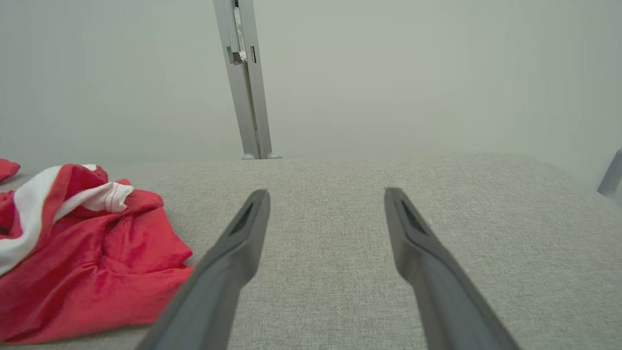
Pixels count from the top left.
How far does the camera sit from the spot at pixel [6, 104]? It's about 28.3 inches away.
Identify the one closer to the camera: the spot at pixel [169, 193] or the spot at pixel [376, 342]. The nearer one is the spot at pixel [376, 342].
how far away is the spot at pixel [463, 135] from the camera in this shot Estimated at 28.0 inches.
Distance between the spot at pixel [463, 135] and the spot at pixel [169, 193] please I'd say 26.7 inches.
What's the z-distance of the spot at pixel [559, 280] from the camera? Roughly 8.8 inches from the viewpoint.
Which of the spot at pixel [242, 67] or the spot at pixel [45, 337] is the shorter distance from the camera? Pretty sure it's the spot at pixel [45, 337].
